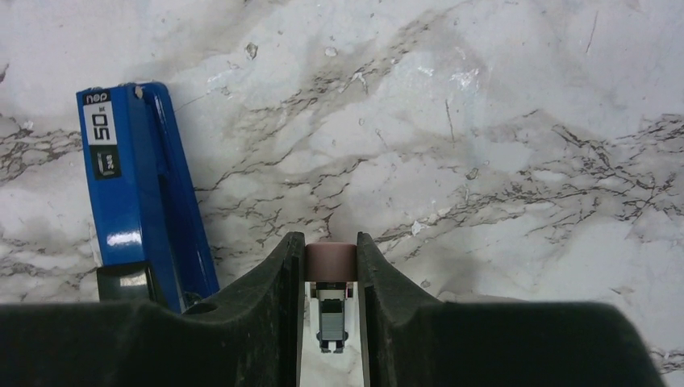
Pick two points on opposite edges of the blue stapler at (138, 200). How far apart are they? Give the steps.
Real size: about 4.9 cm
Opposite edges: (92, 206), (193, 193)
Size in the image = sqrt((193 - 92)^2 + (206 - 193)^2) = 102 px
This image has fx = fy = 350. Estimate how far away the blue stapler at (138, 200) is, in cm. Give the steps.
Depth = focal length * real size / size in the image = 350 * 4.9 / 102 = 16.8 cm
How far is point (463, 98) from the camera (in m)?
0.188
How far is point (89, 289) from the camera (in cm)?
21.7
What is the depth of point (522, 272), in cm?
21.3
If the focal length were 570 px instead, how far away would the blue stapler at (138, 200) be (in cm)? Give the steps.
Depth = focal length * real size / size in the image = 570 * 4.9 / 102 = 27.4 cm
